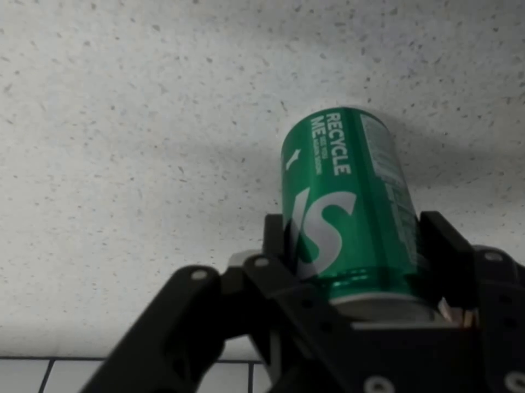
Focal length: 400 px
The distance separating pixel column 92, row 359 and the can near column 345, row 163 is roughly 15.1 inches.
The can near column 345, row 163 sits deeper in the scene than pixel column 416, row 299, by 1.4 inches.
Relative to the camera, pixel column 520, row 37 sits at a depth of 6.5 inches.
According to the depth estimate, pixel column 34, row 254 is 11.2 inches from the camera.
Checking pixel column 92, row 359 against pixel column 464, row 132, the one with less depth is pixel column 464, row 132.
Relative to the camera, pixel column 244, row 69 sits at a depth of 7.0 inches.
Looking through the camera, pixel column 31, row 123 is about 8.0 inches away.
